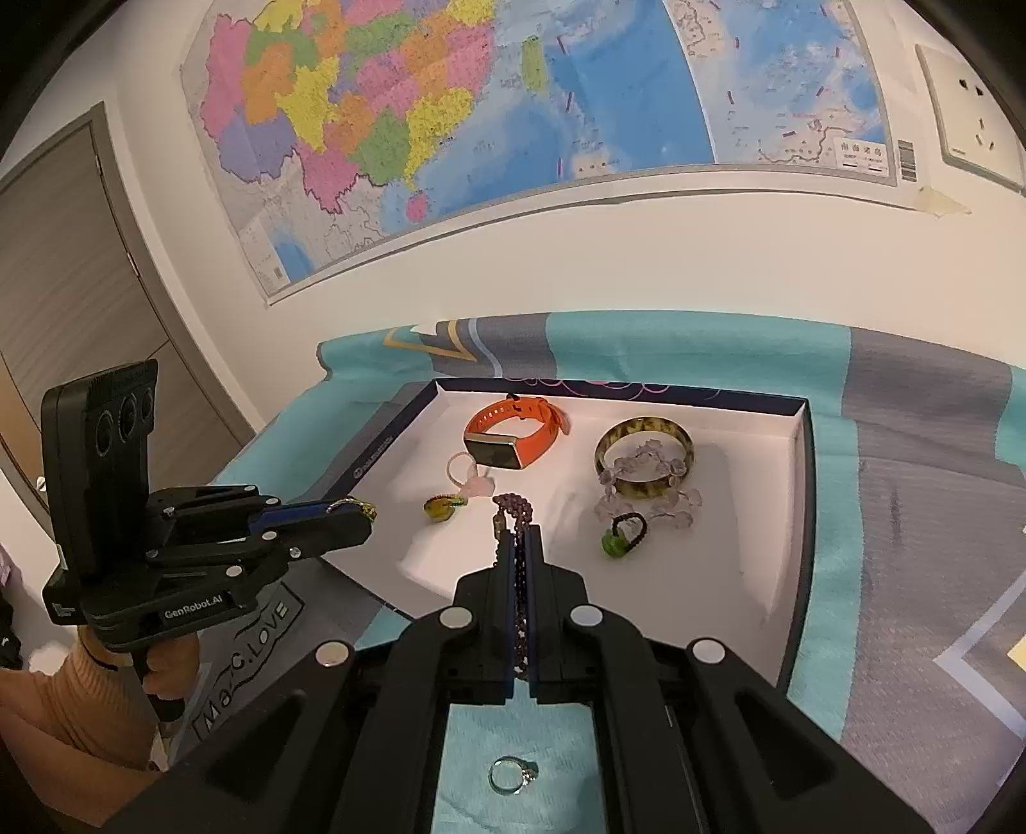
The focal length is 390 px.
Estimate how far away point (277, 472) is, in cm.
38.5
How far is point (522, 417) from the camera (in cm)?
30.7
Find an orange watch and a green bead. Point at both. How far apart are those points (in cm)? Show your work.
Orange watch: at (493, 450), depth ~ 26.1 cm
Green bead: at (614, 543), depth ~ 18.8 cm
Difference across the image ~ 7.8 cm
Depth difference = 26.1 - 18.8 = 7.3 cm
Straight-line distance = sqrt(difference across the image**2 + depth difference**2) = sqrt(7.8**2 + 7.3**2) = 10.7 cm
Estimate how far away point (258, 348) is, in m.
0.827
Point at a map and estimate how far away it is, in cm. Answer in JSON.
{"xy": [351, 126], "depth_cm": 28.3}
